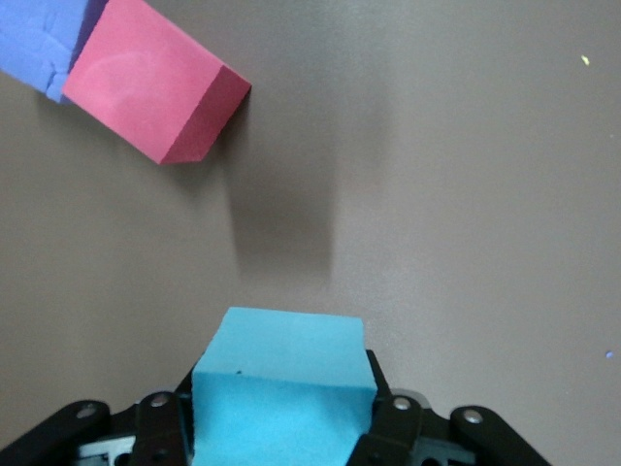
- camera to the light blue block located at (282,388) distance pls
In meters, please.
= 0.118
- Which is farther away in this picture, the surface at (184,117) or the surface at (57,271)?
= surface at (57,271)
- How far does the surface at (227,254) lie from the point of view of this shot? In meters, please.
= 0.262
